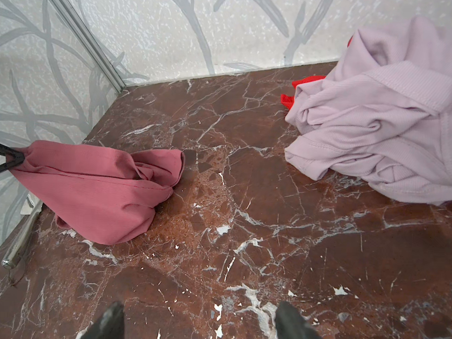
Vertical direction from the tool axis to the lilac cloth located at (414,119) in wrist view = Up.
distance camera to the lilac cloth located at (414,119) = 0.207 metres.
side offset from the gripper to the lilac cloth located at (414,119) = Right 0.200 metres.
